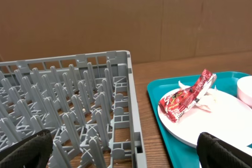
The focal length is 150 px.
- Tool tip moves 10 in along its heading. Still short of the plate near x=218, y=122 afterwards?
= No
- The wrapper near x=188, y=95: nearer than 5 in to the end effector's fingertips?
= No
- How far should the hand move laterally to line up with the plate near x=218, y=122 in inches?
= right 7.4
